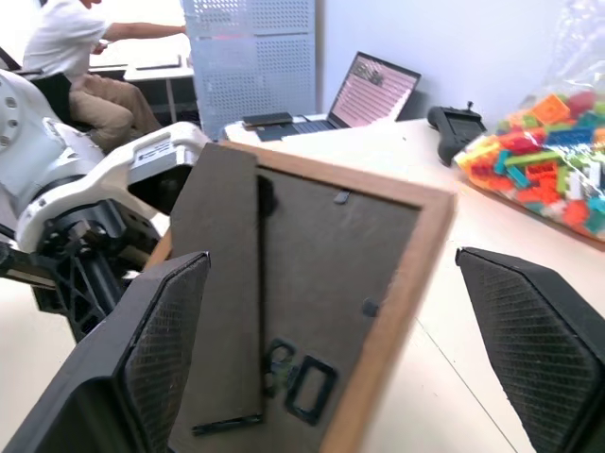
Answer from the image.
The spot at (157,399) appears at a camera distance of 7 centimeters.
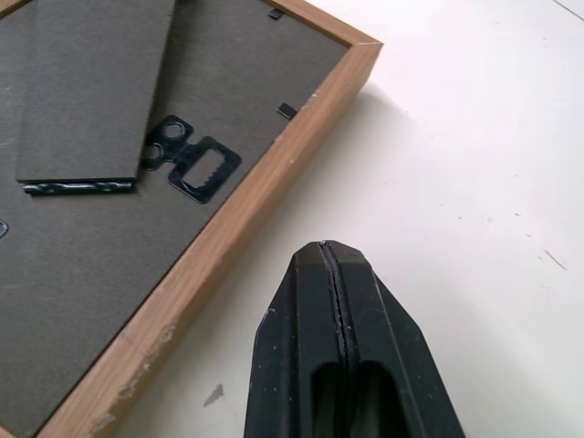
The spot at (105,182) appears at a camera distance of 11 centimeters.
